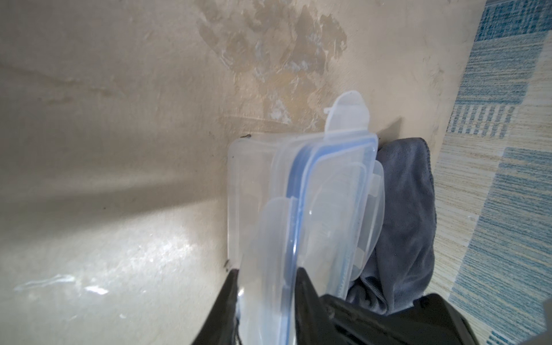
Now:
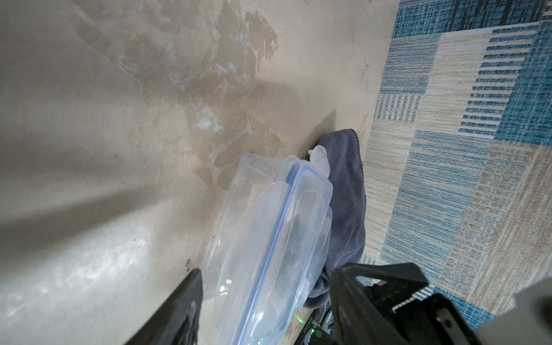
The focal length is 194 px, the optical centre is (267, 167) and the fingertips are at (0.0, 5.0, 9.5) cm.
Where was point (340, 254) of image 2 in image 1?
[401, 275]
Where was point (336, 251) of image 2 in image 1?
[396, 270]
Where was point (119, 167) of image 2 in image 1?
[211, 143]
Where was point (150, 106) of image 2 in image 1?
[238, 94]
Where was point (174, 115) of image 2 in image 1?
[254, 103]
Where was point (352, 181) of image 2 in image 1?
[420, 194]
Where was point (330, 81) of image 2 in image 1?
[399, 85]
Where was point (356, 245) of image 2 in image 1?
[422, 270]
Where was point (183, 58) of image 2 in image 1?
[266, 55]
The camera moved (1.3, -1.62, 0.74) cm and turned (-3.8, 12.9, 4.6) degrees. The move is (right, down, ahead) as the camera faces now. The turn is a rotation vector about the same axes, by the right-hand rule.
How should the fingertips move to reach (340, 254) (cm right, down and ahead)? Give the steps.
Match in image 1: (401, 275)
Lens distortion: small
Corrected for the turn = (401, 275) rotated by (3.8, -12.9, -4.6) degrees = (348, 240)
Shift in y = 240 - 254 = -14 px
Pixels from centre = 240 - 167 = 73 px
Depth = (focal length * move down - pixels from centre * move ahead) / shift = (194 * (-1.62) - 73 * 0.74) / (-14) = (-314.28 - 54.02) / (-14) = -368.3 / (-14) = 26.3 cm
Right of the camera: about 10.0 cm
Down from the camera: about 11.1 cm
From the fingertips = (right, down, depth) - fingertips = (10.0, 11.1, 26.3) - (0.0, 5.0, 9.5) = (10.0, 6.1, 16.8) cm
Between the fingers? no
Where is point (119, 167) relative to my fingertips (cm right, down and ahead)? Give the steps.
Match in image 1: (211, 143)
Lens distortion: small
Corrected for the turn = (211, 143) rotated by (3.8, -12.9, -4.6) degrees = (156, 134)
Shift in x = 156 - 119 = 37 px
Pixels from centre = 156 - 267 = -111 px
Depth = (focal length * move right - pixels from centre * move ahead) / shift = (194 * 1.3 - (-111) * 0.74) / 37 = (252.2 - (-82.14)) / 37 = 334.34 / 37 = 9.0 cm
Right of the camera = (x - centre x) * depth / focal length = (119 - 267) * 9.0 / 194 = -6.9 cm
Down from the camera = (y - centre y) * depth / focal length = (167 - 167) * 9.0 / 194 = 0.0 cm
From the fingertips = (right, down, depth) - fingertips = (-6.9, 0.0, 9.0) - (0.0, 5.0, 9.5) = (-6.9, -5.0, -0.5) cm
Between the fingers? no
